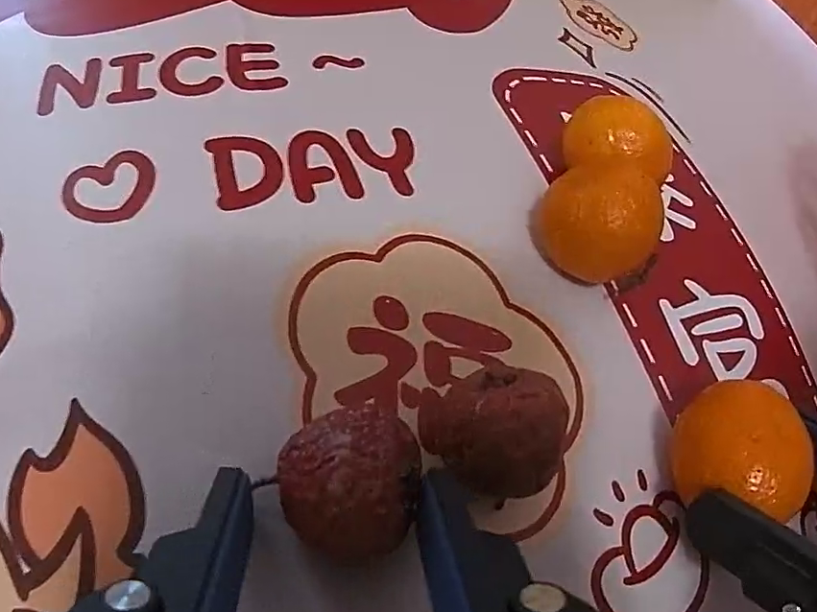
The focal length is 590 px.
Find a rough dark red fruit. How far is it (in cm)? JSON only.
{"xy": [347, 469], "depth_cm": 10.8}
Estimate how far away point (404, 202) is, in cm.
18.1
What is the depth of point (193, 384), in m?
0.142
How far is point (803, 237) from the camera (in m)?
0.220
